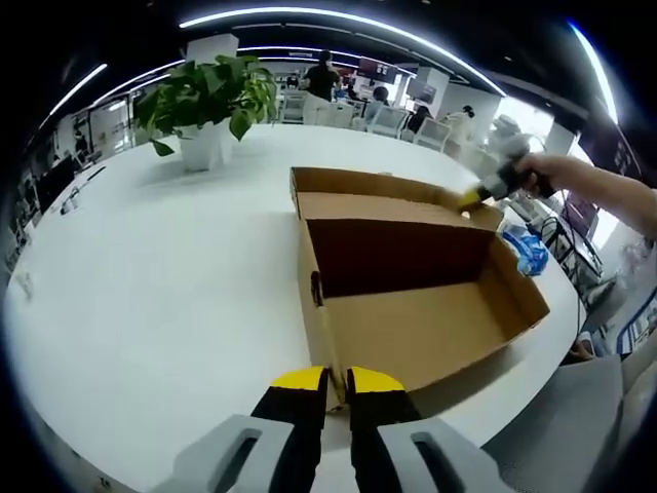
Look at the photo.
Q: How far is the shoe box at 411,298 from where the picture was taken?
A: 25.0 centimeters.
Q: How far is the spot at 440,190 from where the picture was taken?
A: 37.2 centimeters.
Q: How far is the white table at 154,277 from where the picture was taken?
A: 20.9 centimeters.
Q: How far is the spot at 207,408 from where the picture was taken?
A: 13.7 centimeters.
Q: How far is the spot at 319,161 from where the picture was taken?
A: 52.9 centimeters.
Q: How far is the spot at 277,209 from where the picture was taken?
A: 34.7 centimeters.
